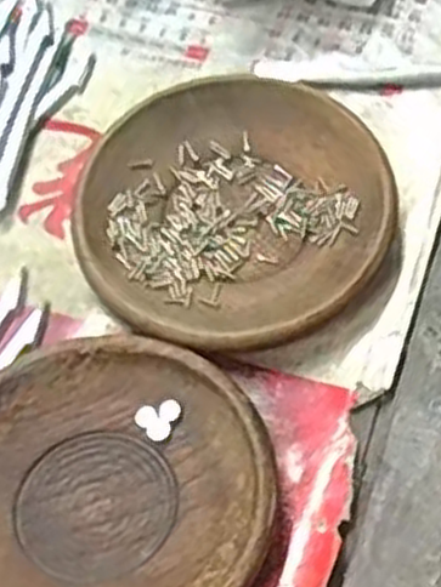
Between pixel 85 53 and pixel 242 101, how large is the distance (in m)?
0.077

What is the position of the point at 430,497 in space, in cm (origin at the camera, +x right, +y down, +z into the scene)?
(7.0, 6.8, 30.0)

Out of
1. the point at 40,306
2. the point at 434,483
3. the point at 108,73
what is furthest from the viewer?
the point at 108,73

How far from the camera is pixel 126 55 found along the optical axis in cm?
40.7

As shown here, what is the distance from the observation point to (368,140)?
35.4 centimetres

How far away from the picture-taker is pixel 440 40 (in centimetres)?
39.3

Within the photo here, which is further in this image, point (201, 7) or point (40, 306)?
point (201, 7)

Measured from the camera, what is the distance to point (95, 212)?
1.164 feet

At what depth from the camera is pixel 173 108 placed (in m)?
0.374

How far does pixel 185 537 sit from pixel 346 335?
9.4cm

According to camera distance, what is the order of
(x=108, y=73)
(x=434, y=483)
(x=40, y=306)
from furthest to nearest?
1. (x=108, y=73)
2. (x=40, y=306)
3. (x=434, y=483)

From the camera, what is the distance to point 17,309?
0.349 meters

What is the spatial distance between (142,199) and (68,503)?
0.119 meters

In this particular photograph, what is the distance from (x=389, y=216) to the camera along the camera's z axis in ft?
1.098

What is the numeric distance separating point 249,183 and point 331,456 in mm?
114

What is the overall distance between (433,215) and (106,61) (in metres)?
0.151

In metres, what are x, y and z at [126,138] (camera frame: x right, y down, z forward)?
(-0.035, -0.057, 0.371)

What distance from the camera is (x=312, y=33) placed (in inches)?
15.83

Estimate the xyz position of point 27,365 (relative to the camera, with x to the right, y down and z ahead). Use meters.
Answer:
(-0.065, 0.025, 0.320)

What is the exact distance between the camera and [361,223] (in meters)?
0.342
